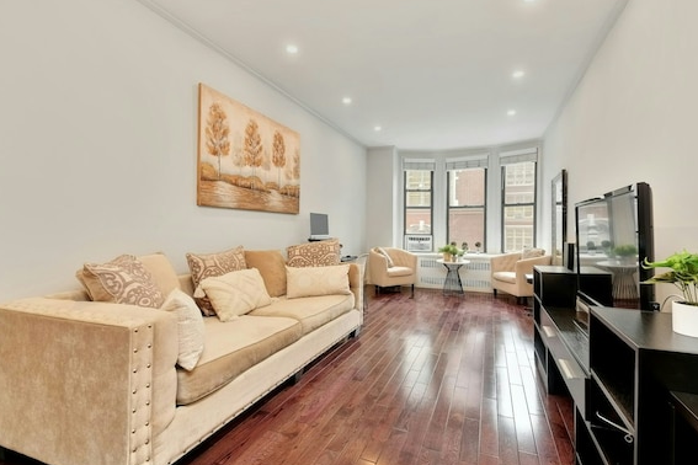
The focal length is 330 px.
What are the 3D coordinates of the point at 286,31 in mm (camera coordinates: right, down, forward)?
(-529, -1711, 2834)

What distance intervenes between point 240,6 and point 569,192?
152 inches

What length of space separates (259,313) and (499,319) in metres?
3.15

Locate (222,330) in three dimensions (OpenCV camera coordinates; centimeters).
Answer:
(-80, 62, 214)

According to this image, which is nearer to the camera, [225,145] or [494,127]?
[225,145]

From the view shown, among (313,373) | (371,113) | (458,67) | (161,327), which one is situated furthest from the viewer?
(371,113)

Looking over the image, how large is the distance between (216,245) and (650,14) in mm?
3557

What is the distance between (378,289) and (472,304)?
1746 mm

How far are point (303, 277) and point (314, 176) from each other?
6.44 feet

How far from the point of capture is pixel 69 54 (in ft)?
6.78

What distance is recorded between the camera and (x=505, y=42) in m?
2.90

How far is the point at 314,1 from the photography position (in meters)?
2.45

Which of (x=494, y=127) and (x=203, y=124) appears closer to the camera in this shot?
(x=203, y=124)

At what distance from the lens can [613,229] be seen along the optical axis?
1870 millimetres

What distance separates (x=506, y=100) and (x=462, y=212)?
2882 mm

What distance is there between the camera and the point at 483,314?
14.8 feet

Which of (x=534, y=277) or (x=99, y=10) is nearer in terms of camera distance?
(x=99, y=10)

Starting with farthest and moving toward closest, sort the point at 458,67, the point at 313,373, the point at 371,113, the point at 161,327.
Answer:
the point at 371,113 > the point at 458,67 > the point at 313,373 > the point at 161,327

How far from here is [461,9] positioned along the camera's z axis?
248 cm

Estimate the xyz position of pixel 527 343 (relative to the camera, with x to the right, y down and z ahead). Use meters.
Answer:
(1.81, 1.13, 3.31)

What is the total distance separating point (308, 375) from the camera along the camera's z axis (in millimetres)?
2637

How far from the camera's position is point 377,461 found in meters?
1.63

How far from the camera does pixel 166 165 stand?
2.66 meters
